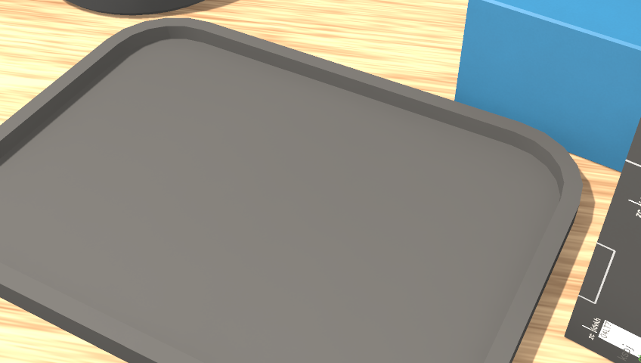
is the surface at column 168, row 175 further away than 80 cm from cam
(yes/no) No
Does the camera see the surface at column 429, row 59 from a shorter distance than the surface at column 602, row 87? (yes/no) No
From the camera, how far is the surface at column 591, row 144? Reply in plain English. Looking through the camera, the surface at column 591, row 144 is about 36.5 cm away.
Determine the distance from the surface at column 423, row 165 to the surface at column 626, row 174. Reply in plain English. From the surface at column 423, row 165 to the surface at column 626, row 174 it is 12.9 cm.
Find the real distance, not the image one, between the surface at column 602, row 87 and the surface at column 591, row 144. Reply in plain English. The surface at column 602, row 87 and the surface at column 591, row 144 are 3.1 cm apart.
I'd like the distance from the camera to the surface at column 626, row 174. Reply in plain English. Seen from the camera, the surface at column 626, row 174 lies at a depth of 24.4 cm.
What's the straight distance from the surface at column 457, row 94 over to the surface at column 429, row 59? Reply in plain English. The direct distance between the surface at column 457, row 94 and the surface at column 429, row 59 works out to 4.3 cm.
